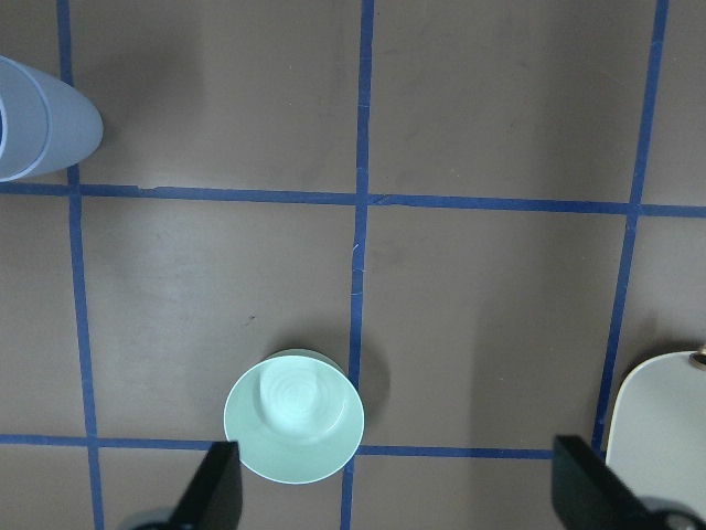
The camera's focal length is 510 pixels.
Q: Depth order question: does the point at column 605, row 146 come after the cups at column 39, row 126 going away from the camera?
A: yes
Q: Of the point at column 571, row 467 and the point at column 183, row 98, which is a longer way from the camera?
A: the point at column 183, row 98
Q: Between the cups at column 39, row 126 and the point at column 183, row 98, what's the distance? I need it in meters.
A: 0.120 m
